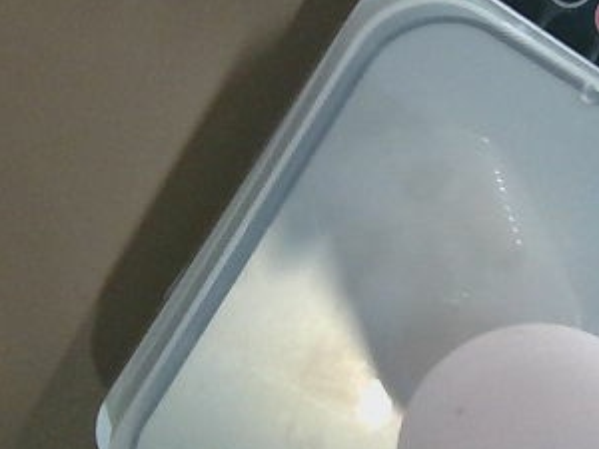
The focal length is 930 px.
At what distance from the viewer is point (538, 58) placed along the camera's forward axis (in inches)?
7.74

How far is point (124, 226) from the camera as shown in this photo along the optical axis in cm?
24.5

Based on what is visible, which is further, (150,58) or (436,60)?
(150,58)

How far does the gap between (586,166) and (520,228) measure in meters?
0.021

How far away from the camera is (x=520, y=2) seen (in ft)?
0.680

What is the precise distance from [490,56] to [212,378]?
98 mm

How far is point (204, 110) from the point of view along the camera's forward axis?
23.4 centimetres

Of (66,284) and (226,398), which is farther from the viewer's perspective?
(66,284)

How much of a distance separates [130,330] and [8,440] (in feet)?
0.155

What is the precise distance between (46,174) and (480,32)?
115 mm

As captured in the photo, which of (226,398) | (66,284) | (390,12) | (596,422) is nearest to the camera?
(596,422)

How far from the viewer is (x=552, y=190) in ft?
0.690

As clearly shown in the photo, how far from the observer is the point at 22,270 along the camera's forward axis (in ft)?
0.813

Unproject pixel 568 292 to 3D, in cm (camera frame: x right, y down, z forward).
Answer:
(6.4, 1.6, 22.0)

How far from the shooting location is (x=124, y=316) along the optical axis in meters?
0.254

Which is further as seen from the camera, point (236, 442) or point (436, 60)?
point (236, 442)

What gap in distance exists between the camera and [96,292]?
251 millimetres

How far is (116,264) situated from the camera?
24.8cm

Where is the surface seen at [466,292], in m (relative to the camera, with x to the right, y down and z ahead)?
(0.039, 0.016, 0.219)

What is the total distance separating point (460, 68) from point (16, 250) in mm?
124

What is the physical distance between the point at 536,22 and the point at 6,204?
139mm

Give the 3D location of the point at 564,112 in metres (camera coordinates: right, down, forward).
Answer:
(0.059, -0.025, 0.203)

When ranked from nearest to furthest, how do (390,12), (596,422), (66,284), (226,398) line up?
1. (596,422)
2. (390,12)
3. (226,398)
4. (66,284)
